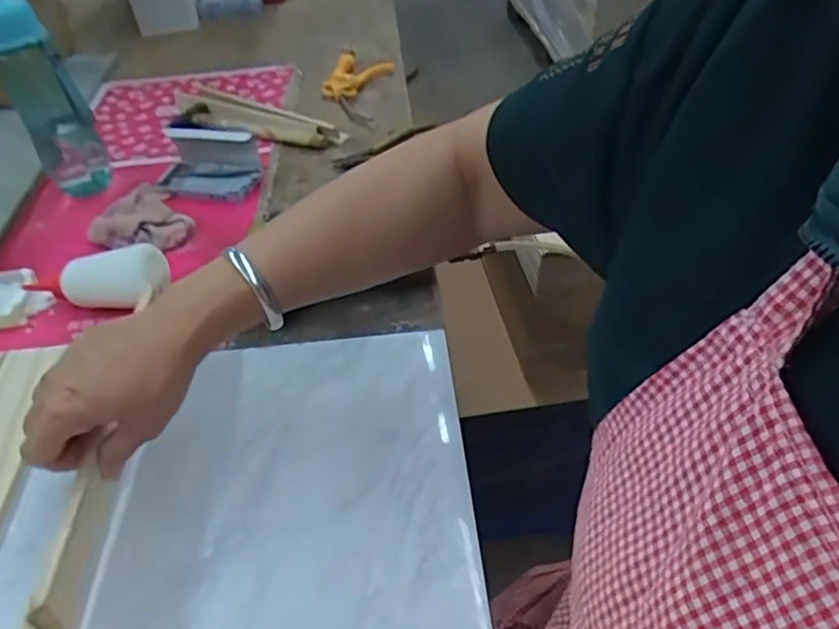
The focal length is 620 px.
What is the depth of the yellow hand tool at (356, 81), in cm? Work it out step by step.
Edges: (327, 99), (388, 60)
Real size across the view: about 11.7 cm
Size in pixels = sqrt((388 - 327)^2 + (99 - 60)^2) = 72 px
Distance = focal length * real size / size in pixels = 620 * 11.7 / 72 = 100.8 cm
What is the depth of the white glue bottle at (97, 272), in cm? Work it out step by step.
Edges: (25, 287), (166, 257)
Real size across the view: about 15.1 cm
Size in pixels = sqrt((166 - 25)^2 + (287 - 257)^2) = 144 px
Distance = focal length * real size / size in pixels = 620 * 15.1 / 144 = 65.0 cm
